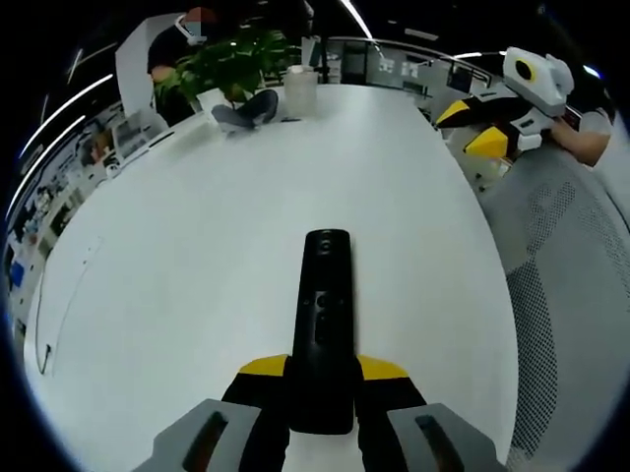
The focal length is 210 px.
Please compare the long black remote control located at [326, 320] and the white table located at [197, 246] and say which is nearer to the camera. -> long black remote control
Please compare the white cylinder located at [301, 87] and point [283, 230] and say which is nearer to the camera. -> point [283, 230]
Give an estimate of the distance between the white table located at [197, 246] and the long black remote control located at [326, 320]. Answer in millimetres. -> 157
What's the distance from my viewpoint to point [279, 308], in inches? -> 5.8
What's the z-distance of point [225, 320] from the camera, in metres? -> 0.140
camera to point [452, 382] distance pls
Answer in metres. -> 0.108
